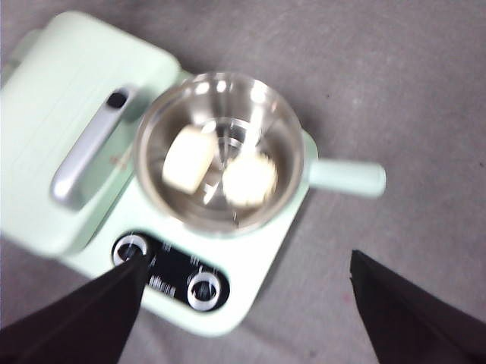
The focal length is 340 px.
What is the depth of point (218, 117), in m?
0.339
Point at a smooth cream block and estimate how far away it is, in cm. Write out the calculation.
Location: (187, 158)
Edge pixels: (172, 186), (204, 132)
Size in pixels = sqrt((204 - 172)^2 + (186 - 132)^2) = 63 px
True size: about 6.0 cm
Depth = focal length * true size / size in pixels = 340 * 6.0 / 63 = 32.4 cm
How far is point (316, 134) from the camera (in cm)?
46.5
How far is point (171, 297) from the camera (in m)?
0.358
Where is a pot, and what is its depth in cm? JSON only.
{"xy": [218, 152], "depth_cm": 33.9}
